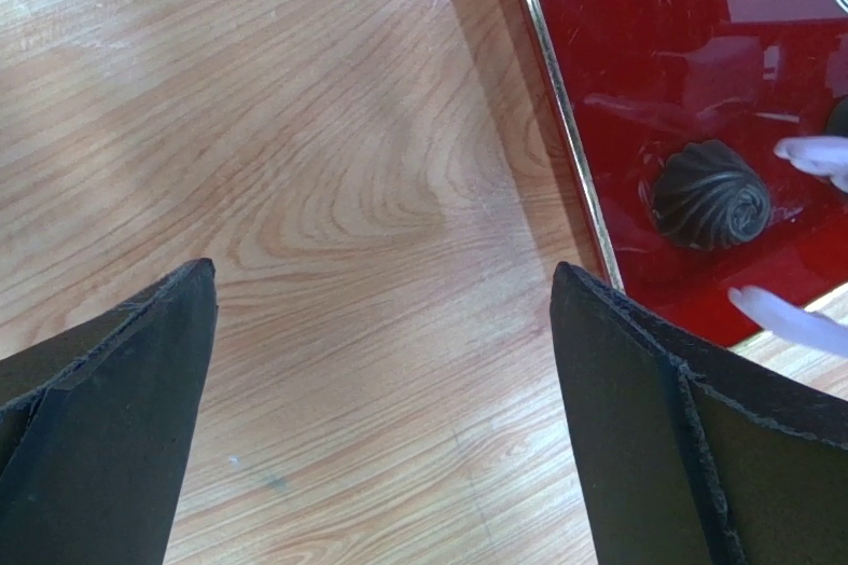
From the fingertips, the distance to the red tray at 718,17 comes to 0.114 m.
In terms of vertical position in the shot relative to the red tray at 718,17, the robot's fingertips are further down.
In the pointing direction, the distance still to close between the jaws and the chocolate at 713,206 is 0.032 m.
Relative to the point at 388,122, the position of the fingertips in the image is lower.
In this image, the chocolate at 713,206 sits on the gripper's right.
